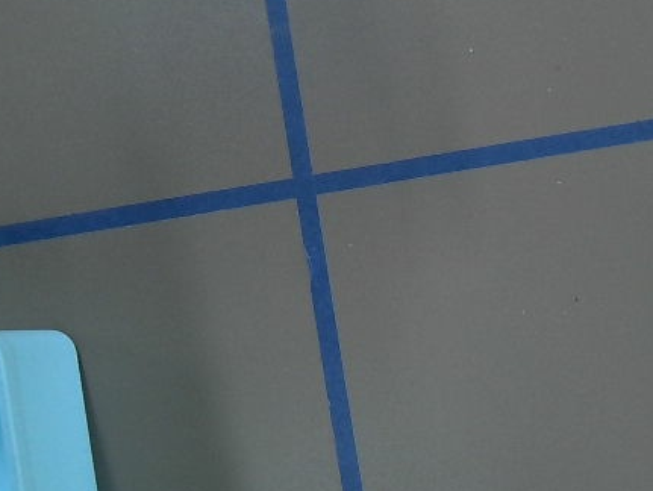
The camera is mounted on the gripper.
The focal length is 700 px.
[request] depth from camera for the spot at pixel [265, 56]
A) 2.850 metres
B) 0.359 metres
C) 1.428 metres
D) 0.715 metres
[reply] B) 0.359 metres
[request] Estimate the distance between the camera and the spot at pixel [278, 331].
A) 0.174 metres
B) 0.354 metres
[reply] B) 0.354 metres
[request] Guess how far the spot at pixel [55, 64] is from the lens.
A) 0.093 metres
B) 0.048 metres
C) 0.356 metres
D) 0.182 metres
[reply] C) 0.356 metres
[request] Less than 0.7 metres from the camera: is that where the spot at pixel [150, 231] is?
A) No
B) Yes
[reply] B) Yes
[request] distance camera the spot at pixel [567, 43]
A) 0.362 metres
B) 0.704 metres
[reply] A) 0.362 metres
